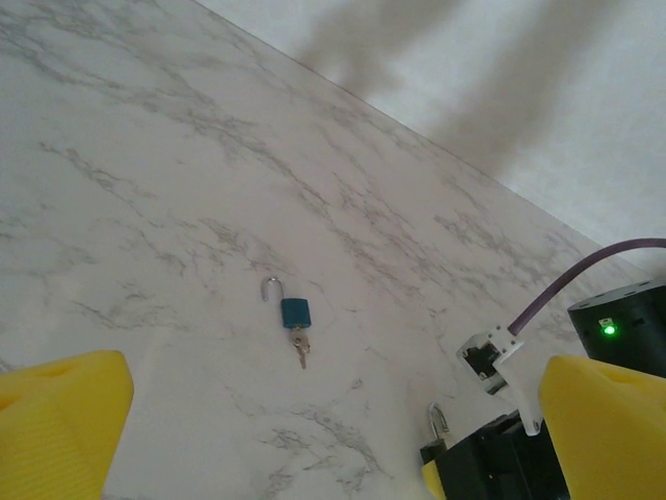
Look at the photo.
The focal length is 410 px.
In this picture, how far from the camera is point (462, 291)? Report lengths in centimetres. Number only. 49.6
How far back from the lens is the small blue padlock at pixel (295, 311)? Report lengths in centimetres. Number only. 35.5
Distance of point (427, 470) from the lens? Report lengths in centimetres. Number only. 31.6
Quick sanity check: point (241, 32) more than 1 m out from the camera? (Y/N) N.
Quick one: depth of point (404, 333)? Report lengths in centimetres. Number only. 41.6
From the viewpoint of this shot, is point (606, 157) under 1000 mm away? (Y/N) Y.
